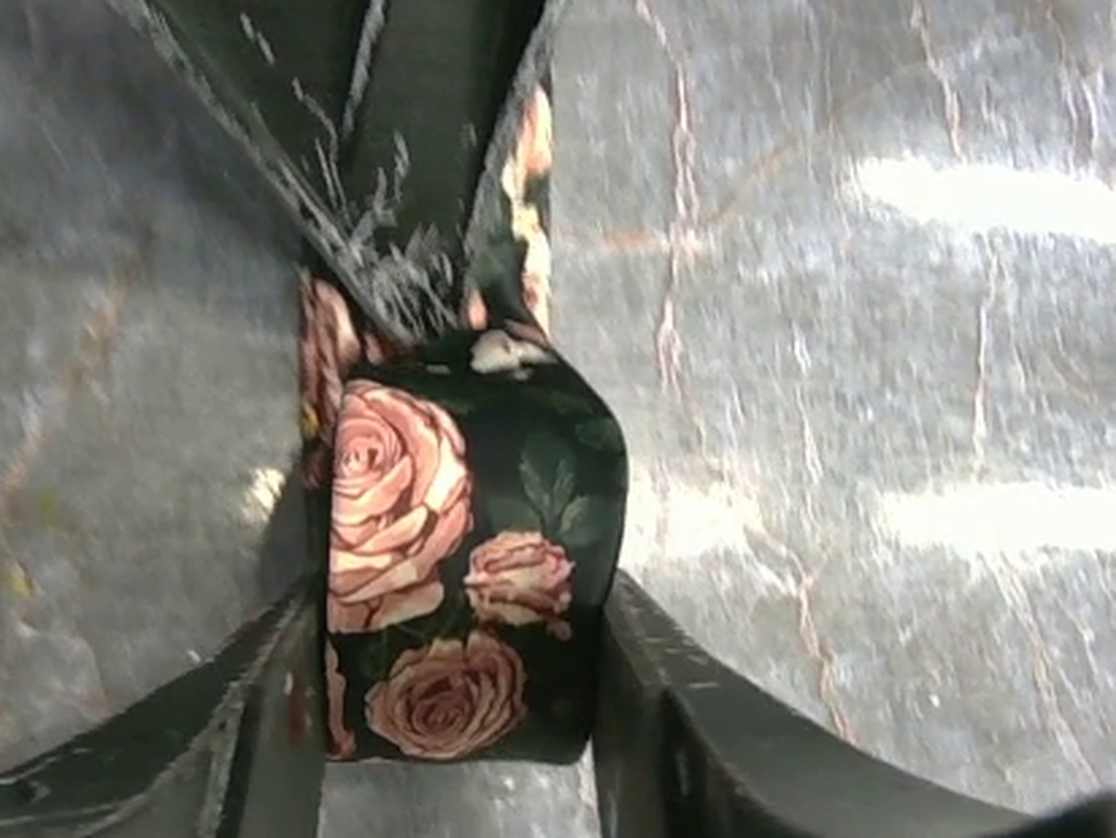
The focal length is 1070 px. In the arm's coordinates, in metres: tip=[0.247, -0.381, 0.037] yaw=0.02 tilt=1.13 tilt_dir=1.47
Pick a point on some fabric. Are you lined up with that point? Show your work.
Fabric: at (460, 458)
Going straight down, the gripper lands at: (460, 596)
Offset right in the picture ≈ -0.004 m
Offset up in the picture ≈ 0.016 m
Picture right, in the arm's axes = (cos(yaw), sin(yaw)) = (cos(0.02), sin(0.02)) = (1.000, 0.020)
Picture up, in the arm's axes = (-sin(yaw), cos(yaw)) = (-0.020, 1.000)
Move = offset right × picture right + offset up × picture up = -0.004 × (1.000, 0.020) + 0.016 × (-0.020, 1.000) = (-0.004, 0.016) m
Goal = tip + move = (0.247, -0.381) + (-0.004, 0.016) = (0.243, -0.365) m
Distance to move = √((-0.004)² + 0.016²) = 0.016 m
Lined up (within 0.02 m)? 0.016 < 0.02, so yes
